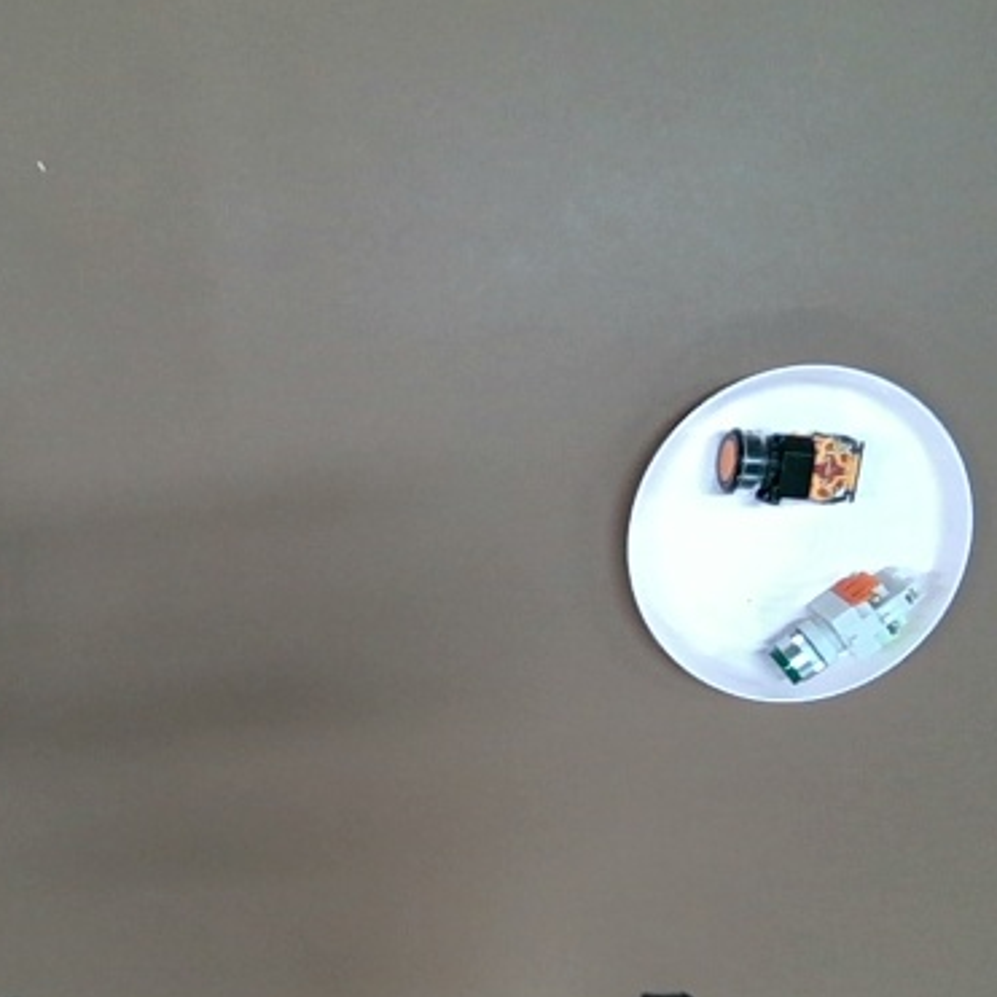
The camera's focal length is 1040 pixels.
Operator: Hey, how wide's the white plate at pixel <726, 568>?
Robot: approximately 18.5 cm
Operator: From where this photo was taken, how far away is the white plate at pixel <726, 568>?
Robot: approximately 58.0 cm
